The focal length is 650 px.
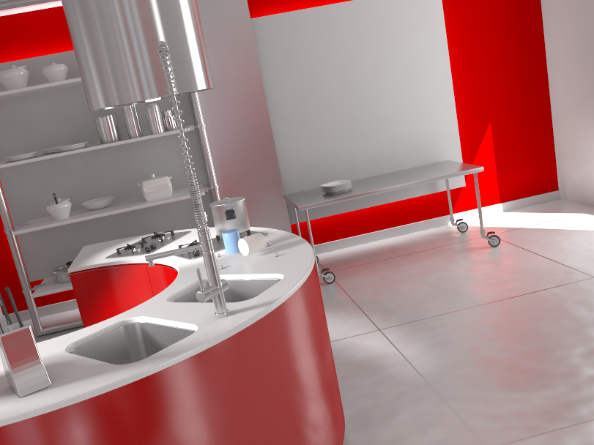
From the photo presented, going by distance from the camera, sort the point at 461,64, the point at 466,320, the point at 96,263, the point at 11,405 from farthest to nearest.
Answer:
the point at 461,64 > the point at 466,320 > the point at 96,263 > the point at 11,405

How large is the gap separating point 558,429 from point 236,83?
12.5ft

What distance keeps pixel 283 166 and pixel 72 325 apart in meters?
2.24

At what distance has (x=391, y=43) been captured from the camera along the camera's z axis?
5.75 meters

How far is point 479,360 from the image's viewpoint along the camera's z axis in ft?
11.3

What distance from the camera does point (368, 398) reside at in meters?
3.27

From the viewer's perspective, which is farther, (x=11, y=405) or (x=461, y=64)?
(x=461, y=64)

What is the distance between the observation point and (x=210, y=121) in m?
5.52

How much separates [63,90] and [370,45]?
2622 millimetres

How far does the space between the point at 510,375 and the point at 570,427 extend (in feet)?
1.77

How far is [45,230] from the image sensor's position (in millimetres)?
5495

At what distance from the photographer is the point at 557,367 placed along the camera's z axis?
3230mm

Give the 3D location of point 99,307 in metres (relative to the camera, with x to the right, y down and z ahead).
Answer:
(-1.06, 0.45, 3.46)

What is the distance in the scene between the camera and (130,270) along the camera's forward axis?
3.37 metres

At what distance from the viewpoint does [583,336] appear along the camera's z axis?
11.5 ft

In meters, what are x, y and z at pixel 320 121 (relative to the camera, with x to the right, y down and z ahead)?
(0.21, -0.89, 5.76)

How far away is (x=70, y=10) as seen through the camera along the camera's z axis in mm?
3064

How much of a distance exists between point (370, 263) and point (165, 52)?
379 cm

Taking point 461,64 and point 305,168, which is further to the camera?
point 461,64

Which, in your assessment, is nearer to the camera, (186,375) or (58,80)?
(186,375)

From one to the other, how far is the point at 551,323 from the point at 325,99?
9.39 ft

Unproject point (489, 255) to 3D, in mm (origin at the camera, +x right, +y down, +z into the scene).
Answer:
(1545, 262, 5223)

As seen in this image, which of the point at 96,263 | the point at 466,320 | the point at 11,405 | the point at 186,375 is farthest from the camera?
the point at 466,320
